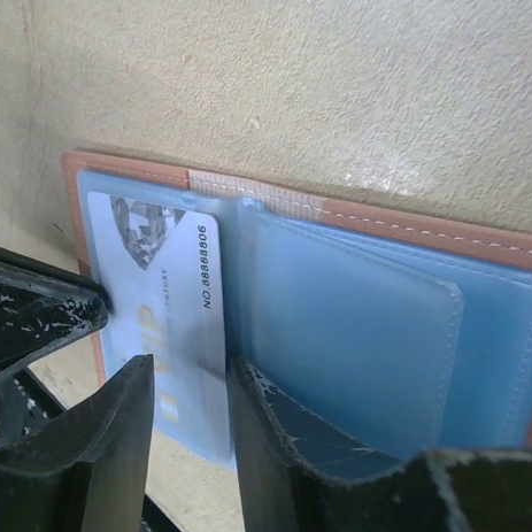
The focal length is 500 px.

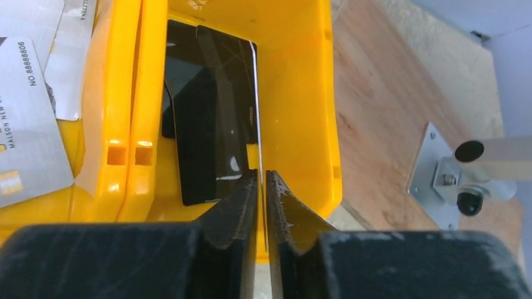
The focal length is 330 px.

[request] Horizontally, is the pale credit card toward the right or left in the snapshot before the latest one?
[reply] left
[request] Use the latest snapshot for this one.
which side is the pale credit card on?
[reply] left
